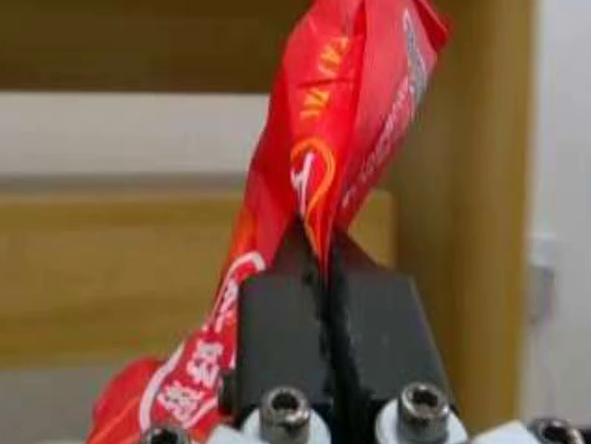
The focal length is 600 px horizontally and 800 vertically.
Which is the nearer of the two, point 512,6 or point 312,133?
point 312,133

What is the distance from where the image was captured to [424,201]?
0.585 m

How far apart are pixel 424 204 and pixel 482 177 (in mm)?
88

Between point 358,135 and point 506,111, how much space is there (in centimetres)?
36.6

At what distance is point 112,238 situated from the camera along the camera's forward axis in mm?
425

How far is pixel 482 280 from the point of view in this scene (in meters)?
0.510

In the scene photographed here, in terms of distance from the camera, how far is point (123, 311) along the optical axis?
0.427m

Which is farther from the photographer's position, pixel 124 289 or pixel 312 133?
pixel 124 289

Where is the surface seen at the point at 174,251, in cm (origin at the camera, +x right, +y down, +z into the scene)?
(-8.9, 1.6, 43.7)

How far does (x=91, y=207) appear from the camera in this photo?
411 mm

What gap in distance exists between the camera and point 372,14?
15.0cm

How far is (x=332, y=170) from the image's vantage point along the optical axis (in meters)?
0.139

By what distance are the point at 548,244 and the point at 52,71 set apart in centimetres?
100.9

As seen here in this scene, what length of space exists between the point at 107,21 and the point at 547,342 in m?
1.031

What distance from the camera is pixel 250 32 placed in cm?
75.6

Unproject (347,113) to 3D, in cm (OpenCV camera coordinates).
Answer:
(1.2, -1.9, 14.4)

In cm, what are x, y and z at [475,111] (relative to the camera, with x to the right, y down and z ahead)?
(14.7, -6.8, 50.9)

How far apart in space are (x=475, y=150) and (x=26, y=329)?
1.201ft

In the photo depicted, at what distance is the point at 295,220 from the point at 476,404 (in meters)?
0.414

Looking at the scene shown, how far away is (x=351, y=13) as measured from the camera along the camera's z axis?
0.153 meters
